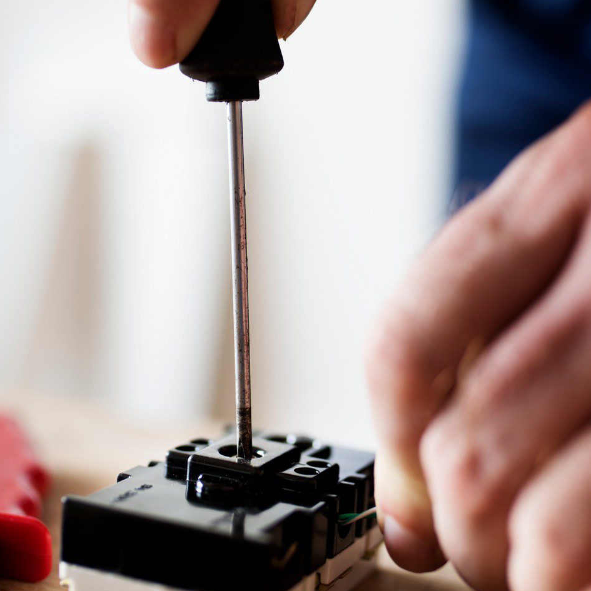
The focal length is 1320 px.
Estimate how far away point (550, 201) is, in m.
0.203
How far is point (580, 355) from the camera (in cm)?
19.8
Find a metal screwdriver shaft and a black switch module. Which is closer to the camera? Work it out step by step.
Metal screwdriver shaft: pixel (240, 282), depth: about 24.7 cm
Black switch module: pixel (220, 548), depth: about 21.1 cm
Depths: 21.1 < 24.7
Closer: black switch module
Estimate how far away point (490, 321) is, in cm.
20.6
